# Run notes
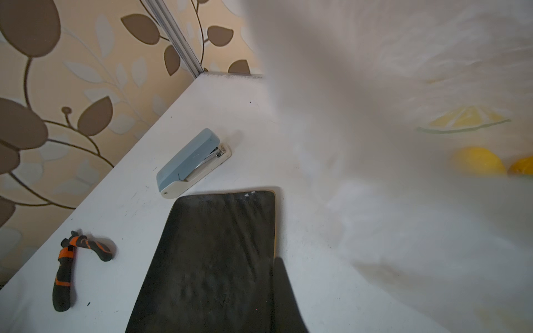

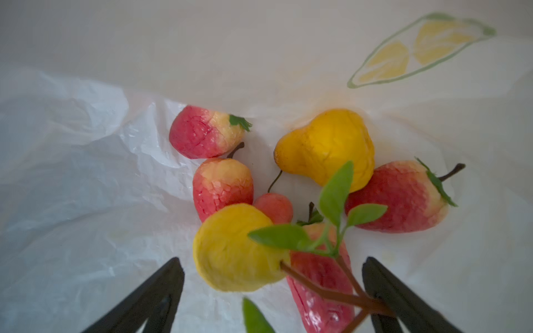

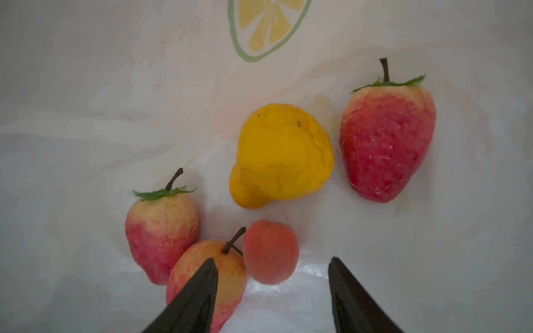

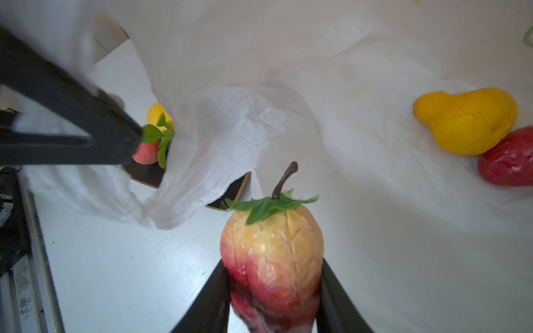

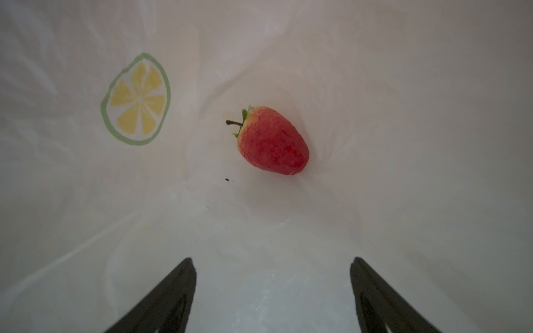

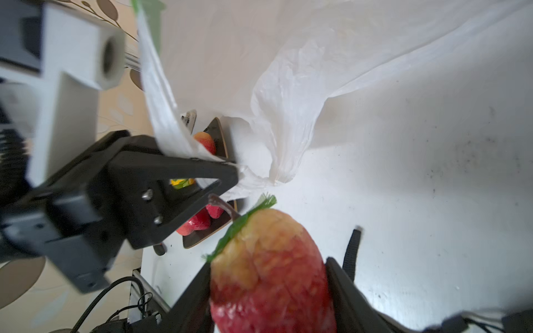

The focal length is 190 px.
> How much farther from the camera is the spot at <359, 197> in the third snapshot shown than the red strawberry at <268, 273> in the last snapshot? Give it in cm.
7.3
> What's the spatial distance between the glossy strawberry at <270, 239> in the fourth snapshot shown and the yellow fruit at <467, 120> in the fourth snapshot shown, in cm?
23.2
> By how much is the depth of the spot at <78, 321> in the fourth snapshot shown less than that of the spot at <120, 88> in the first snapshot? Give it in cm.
30.3
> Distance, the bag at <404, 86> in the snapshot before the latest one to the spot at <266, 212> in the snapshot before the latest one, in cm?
18.2
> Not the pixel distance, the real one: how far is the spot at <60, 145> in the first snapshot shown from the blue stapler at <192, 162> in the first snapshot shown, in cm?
38.3
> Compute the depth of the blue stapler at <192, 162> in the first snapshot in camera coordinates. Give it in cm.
35.6
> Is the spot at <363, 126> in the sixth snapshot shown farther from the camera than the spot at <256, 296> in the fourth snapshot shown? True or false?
True.
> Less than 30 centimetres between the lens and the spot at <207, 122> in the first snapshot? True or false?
False.
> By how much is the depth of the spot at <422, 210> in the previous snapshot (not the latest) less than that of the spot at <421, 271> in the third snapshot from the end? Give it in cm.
3.2
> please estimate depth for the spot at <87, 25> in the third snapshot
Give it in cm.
28.1
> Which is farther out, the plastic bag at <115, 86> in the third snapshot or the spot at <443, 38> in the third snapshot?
plastic bag at <115, 86> in the third snapshot
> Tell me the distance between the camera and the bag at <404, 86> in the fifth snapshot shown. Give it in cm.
18.4
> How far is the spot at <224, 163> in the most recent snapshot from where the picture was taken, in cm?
15.2
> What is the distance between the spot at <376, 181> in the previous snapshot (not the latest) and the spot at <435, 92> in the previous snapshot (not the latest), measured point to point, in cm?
9.6
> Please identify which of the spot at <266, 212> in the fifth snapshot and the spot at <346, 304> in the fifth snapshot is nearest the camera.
spot at <346, 304> in the fifth snapshot
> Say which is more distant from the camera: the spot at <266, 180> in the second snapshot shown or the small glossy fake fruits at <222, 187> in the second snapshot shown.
spot at <266, 180> in the second snapshot shown
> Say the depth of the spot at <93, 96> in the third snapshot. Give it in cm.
27.8
